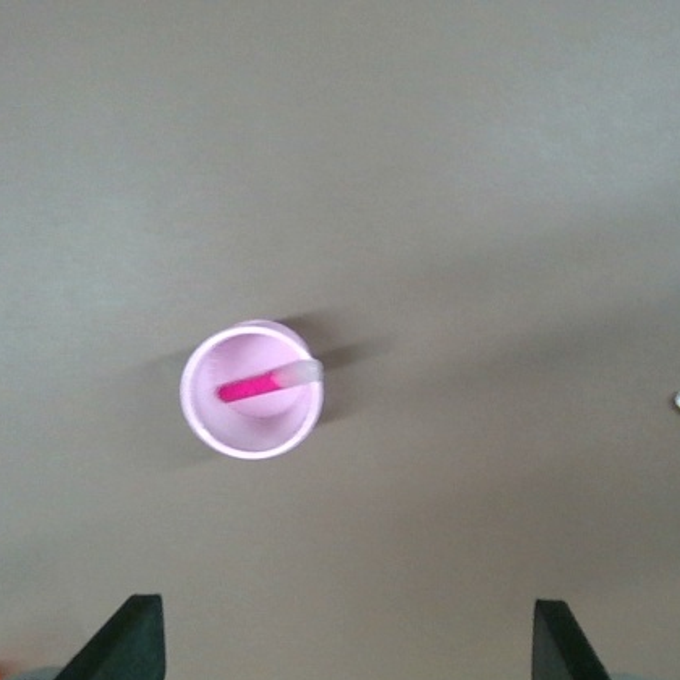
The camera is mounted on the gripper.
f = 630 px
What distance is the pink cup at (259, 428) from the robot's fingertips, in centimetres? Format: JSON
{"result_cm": 33.9}
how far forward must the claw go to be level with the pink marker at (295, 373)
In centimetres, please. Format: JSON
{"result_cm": 25.8}
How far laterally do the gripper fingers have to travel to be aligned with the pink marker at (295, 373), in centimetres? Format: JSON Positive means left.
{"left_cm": 5.2}
